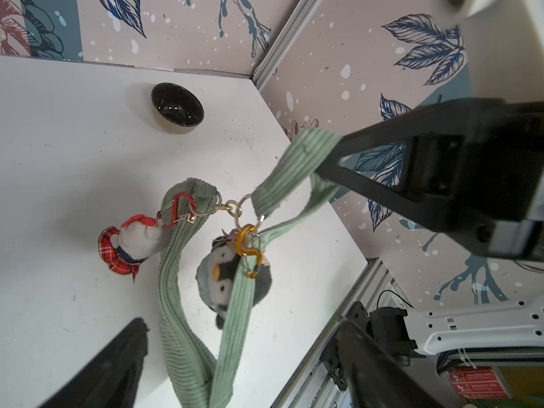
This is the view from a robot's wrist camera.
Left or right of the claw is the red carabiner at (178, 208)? Left.
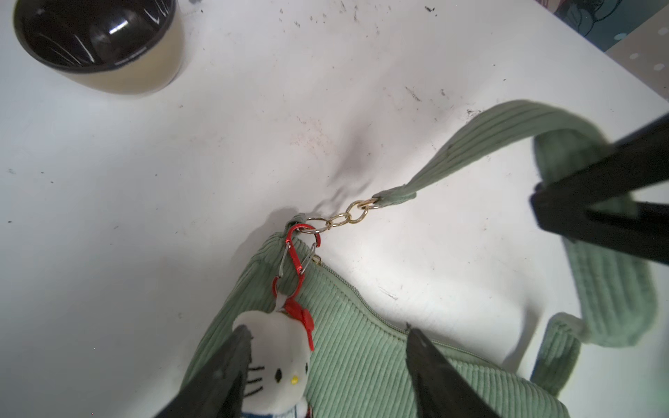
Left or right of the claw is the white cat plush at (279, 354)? Left.
